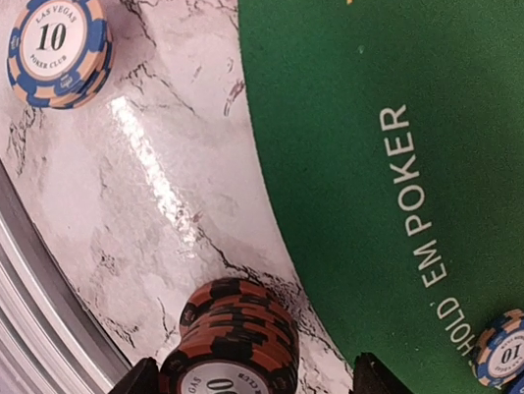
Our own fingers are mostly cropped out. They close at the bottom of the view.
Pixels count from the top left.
left/right shift for the chip @ (507, 347): 0.115 m right
jaw tips to the chip @ (507, 347) forward along the gripper's axis: 0.013 m
EE vertical move in image to aim at the chip @ (507, 347): down
